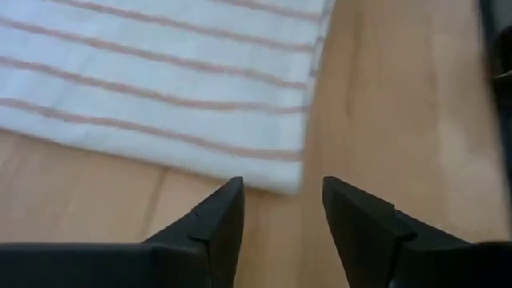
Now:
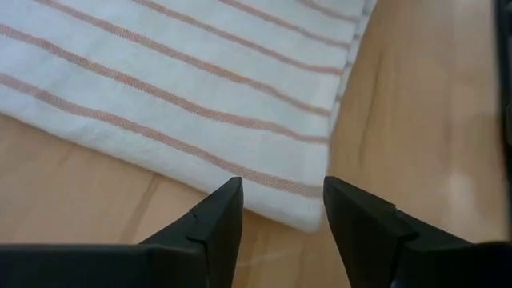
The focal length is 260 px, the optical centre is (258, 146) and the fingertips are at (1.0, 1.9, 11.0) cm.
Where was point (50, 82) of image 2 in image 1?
[52, 100]
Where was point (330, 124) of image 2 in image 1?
[306, 96]
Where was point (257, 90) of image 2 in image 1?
[235, 75]
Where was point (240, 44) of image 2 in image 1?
[215, 36]
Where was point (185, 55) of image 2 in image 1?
[166, 56]
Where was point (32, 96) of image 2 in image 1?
[38, 114]
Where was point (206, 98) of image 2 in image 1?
[188, 91]
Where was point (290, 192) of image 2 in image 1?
[272, 160]
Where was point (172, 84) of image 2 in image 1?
[156, 84]
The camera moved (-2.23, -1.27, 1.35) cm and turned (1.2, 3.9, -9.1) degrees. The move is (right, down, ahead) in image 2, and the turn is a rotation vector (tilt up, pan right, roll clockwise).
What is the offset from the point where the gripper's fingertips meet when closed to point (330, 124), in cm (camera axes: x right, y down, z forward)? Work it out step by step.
Match in image 1: (306, 96)
Lens distortion: small
Corrected for the turn = (306, 96) rotated by (-1.2, -3.9, 9.1) degrees = (295, 109)
Shift in x = 295 - 330 = -35 px
Pixels from centre = 295 - 258 = 37 px
Depth = (focal length * move right - pixels from centre * move ahead) / shift = (260 * (-2.23) - 37 * 1.35) / (-35) = (-579.8 - 49.95) / (-35) = -629.75 / (-35) = 18.0 cm
Right of the camera = (x - centre x) * depth / focal length = (330 - 258) * 18.0 / 260 = 5.0 cm
Down from the camera = (y - centre y) * depth / focal length = (124 - 146) * 18.0 / 260 = -1.5 cm
From the fingertips = (right, down, depth) - fingertips = (5.0, -1.5, 18.0) - (1.0, 1.9, 11.0) = (4.0, -3.4, 7.0) cm
If I closed now, would that point be between the fingertips? no
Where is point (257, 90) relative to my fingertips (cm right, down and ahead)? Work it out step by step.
Match in image 1: (235, 75)
Lens distortion: small
Corrected for the turn = (235, 75) rotated by (-1.2, -3.9, 9.1) degrees = (228, 76)
Shift in x = 228 - 257 = -29 px
Pixels from centre = 228 - 258 = -30 px
Depth = (focal length * move right - pixels from centre * move ahead) / shift = (260 * (-2.23) - (-30) * 1.35) / (-29) = (-579.8 - (-40.5)) / (-29) = -539.3 / (-29) = 18.6 cm
Right of the camera = (x - centre x) * depth / focal length = (257 - 258) * 18.6 / 260 = -0.1 cm
Down from the camera = (y - centre y) * depth / focal length = (90 - 146) * 18.6 / 260 = -4.0 cm
From the fingertips = (right, down, depth) - fingertips = (-0.1, -4.0, 18.6) - (1.0, 1.9, 11.0) = (-1.1, -5.9, 7.6) cm
If I closed now, would that point be between the fingertips? no
